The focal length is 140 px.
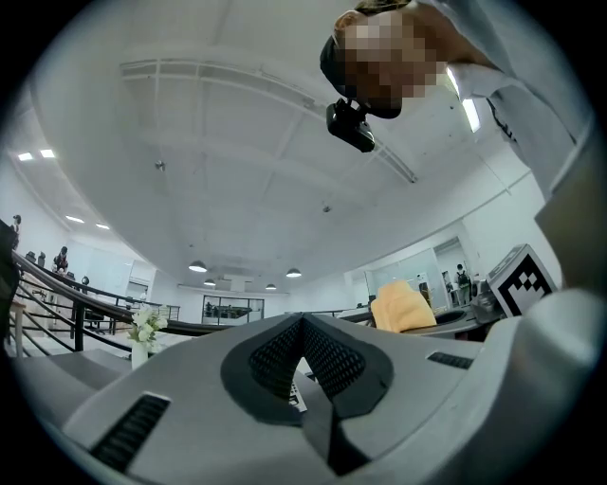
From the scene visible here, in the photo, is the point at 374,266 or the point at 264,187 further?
the point at 374,266

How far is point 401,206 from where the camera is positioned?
2.87 m

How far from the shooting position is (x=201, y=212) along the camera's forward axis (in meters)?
3.23

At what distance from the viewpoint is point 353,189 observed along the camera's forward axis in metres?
3.13

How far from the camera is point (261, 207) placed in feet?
11.16

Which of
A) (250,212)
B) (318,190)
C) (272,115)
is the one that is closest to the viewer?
(272,115)

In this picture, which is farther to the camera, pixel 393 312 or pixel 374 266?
pixel 374 266

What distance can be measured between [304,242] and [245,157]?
319.4 cm

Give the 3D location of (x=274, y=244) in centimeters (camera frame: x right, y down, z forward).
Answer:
(-104.8, 7.5, 485.7)

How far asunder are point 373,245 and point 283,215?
7.949 ft

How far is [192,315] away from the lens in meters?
4.97

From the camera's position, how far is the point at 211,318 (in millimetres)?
5176

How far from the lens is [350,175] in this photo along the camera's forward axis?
2.79 m

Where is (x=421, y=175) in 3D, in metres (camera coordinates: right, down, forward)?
(2.635, -1.521, 2.538)

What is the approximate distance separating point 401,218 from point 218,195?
4.18 meters

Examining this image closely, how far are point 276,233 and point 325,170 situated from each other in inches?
95.00

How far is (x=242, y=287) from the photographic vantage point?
5790mm

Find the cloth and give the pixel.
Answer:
[403,308]
